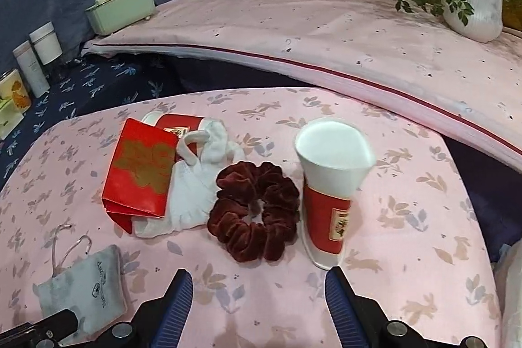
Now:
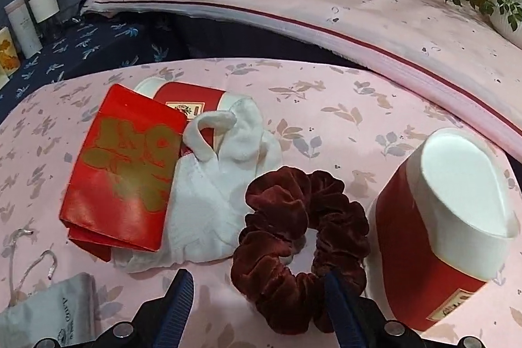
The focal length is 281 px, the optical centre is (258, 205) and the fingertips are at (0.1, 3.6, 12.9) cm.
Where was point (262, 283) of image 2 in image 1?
[226, 229]
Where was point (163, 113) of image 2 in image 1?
[162, 135]
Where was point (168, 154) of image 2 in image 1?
[167, 161]
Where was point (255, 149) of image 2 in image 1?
[223, 153]
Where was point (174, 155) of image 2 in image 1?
[171, 161]
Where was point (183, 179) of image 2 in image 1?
[177, 176]
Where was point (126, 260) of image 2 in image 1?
[143, 228]
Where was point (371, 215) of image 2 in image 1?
[301, 187]
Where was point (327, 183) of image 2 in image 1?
[269, 168]
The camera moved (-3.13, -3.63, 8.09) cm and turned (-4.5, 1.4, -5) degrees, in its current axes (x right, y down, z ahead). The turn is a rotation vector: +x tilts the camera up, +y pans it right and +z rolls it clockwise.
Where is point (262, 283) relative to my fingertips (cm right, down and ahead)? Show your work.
In image 1: (226, 229)
Lens distortion: small
With the camera's turn undone = (226, 229) rotated by (4.5, -1.4, 5) degrees = (218, 204)
Disparity in y = 204 - 283 = -79 px
Pixels from centre = 204 - 205 = -1 px
Depth = (focal length * move down - pixels from centre * move ahead) / disparity = (281 * (-3.63) - (-1) * 8.09) / (-79) = (-1020.03 - (-8.09)) / (-79) = -1011.94 / (-79) = 12.8 cm
Right of the camera = (x - centre x) * depth / focal length = (262 - 258) * 12.8 / 281 = 0.2 cm
Down from the camera = (y - centre y) * depth / focal length = (283 - 205) * 12.8 / 281 = 3.6 cm
From the fingertips = (right, down, depth) - fingertips = (0.2, 3.6, 12.8) - (0.1, 3.6, 12.9) = (0.1, 0.0, -0.1) cm
Between the fingers? yes
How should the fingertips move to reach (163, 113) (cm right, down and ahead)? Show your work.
In image 1: (162, 135)
Lens distortion: too large to triangulate
Depth by eye ≈ 15.5 cm
Right of the camera ≈ -5.7 cm
Down from the camera ≈ -5.5 cm
From the fingertips = (right, down, depth) - fingertips = (-5.7, -5.5, 15.5) - (0.1, 3.6, 12.9) = (-5.8, -9.1, 2.6) cm
Between the fingers? no
